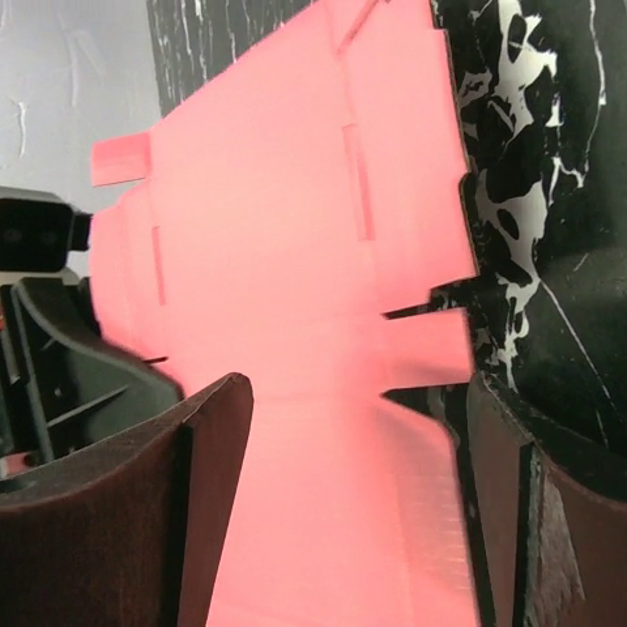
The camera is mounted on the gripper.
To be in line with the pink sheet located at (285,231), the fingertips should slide twenty-four millimetres left.
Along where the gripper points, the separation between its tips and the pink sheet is sixty millimetres.
